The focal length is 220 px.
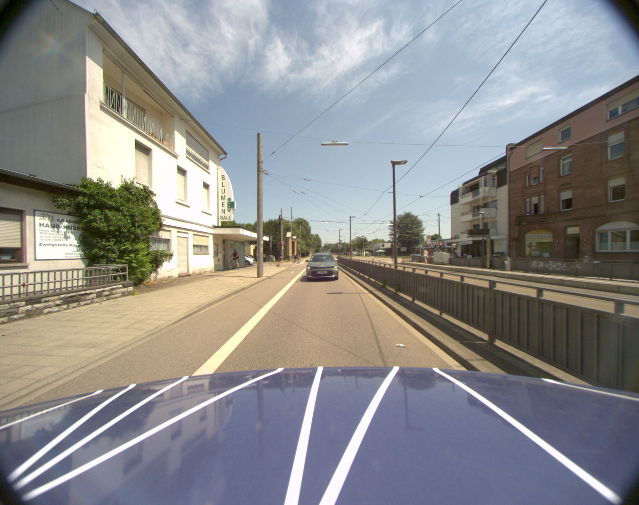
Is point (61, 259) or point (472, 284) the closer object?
point (61, 259)

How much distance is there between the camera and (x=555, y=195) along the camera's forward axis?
2245 cm

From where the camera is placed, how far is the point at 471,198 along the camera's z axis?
106ft

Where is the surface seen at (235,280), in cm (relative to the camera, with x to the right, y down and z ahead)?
(-510, 154, 1335)

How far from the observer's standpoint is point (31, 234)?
21.5 ft

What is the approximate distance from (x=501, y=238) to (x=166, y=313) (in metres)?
35.5

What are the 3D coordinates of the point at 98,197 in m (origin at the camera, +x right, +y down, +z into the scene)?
(-7.83, -2.03, 7.90)

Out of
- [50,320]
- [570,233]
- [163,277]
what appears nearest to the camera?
[50,320]

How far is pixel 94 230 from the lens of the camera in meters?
7.82

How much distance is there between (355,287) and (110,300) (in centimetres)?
904

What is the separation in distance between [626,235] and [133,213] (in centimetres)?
3240

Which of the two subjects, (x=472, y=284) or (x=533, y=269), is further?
(x=533, y=269)

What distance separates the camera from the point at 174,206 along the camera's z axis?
509 inches

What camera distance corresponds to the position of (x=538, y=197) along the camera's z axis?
2422 cm

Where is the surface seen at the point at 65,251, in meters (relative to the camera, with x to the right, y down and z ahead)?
(-8.43, -0.12, 7.40)

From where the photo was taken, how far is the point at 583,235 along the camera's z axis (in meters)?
20.0

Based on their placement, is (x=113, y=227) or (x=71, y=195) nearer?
(x=71, y=195)

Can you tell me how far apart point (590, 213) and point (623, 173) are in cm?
342

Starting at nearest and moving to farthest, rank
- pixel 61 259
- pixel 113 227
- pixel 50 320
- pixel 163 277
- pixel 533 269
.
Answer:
1. pixel 50 320
2. pixel 61 259
3. pixel 113 227
4. pixel 163 277
5. pixel 533 269

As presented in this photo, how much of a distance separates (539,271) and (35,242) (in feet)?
76.5

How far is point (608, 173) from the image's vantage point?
59.7 ft

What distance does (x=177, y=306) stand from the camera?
278 inches

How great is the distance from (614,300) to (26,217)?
19626 millimetres
